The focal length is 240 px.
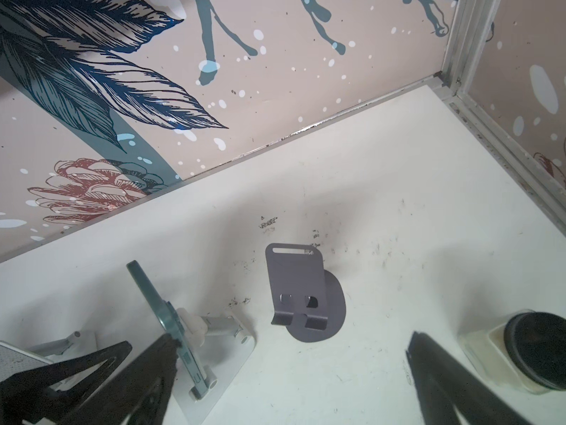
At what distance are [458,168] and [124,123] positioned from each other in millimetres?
533

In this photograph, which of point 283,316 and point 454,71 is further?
point 454,71

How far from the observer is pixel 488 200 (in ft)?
0.97

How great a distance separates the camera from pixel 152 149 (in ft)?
1.51

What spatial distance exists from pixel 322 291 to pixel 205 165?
37.3cm

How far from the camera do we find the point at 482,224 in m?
0.29

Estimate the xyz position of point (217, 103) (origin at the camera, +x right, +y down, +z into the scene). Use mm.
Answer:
(-113, -177, 418)

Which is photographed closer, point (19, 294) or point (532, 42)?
point (532, 42)

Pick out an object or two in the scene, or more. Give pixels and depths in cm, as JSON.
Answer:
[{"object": "white folding phone stand", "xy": [225, 349], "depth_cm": 30.8}]

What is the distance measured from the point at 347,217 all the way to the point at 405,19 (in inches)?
11.97

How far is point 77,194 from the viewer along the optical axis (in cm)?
50.4

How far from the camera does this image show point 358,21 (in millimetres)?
354

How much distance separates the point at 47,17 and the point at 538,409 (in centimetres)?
65.2

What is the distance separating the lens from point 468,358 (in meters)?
0.23

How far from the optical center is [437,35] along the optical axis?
38.6cm

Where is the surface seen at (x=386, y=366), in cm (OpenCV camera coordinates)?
(11.3, 15.6, 25.5)

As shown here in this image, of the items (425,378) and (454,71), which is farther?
(454,71)

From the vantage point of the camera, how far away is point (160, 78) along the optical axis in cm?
37.3
